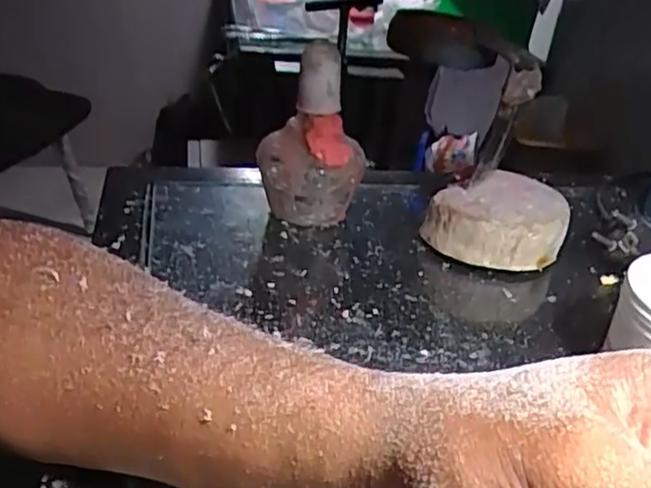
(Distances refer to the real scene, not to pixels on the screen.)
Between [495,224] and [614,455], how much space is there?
0.277m

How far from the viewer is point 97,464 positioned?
0.243 m

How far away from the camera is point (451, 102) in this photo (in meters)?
0.892

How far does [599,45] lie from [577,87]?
0.233ft

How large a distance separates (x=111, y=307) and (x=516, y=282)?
27.5cm

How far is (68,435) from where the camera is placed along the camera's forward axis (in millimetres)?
237

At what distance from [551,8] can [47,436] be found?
2.912 feet

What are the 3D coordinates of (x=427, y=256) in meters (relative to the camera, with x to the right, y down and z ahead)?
(0.067, 0.008, 0.438)

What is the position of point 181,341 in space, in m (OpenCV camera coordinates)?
(-0.049, 0.033, 0.227)

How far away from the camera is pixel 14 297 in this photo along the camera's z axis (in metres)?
0.253

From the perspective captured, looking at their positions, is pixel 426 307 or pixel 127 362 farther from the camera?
pixel 426 307

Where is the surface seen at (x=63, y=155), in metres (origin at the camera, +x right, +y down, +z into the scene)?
(-0.775, -0.262, 1.975)

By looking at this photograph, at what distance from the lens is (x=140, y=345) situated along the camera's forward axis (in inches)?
9.02

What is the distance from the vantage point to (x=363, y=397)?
19.4 cm

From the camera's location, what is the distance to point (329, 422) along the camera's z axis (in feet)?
0.631

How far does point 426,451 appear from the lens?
0.553ft

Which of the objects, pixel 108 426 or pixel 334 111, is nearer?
pixel 108 426

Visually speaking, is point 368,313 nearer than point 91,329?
No

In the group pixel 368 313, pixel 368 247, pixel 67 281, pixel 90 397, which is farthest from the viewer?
pixel 368 247

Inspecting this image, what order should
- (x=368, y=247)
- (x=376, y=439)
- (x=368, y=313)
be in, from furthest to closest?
(x=368, y=247) > (x=368, y=313) > (x=376, y=439)

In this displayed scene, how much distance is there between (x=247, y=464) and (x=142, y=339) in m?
0.058

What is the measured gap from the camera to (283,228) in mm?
456

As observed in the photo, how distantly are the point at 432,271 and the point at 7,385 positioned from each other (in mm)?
262
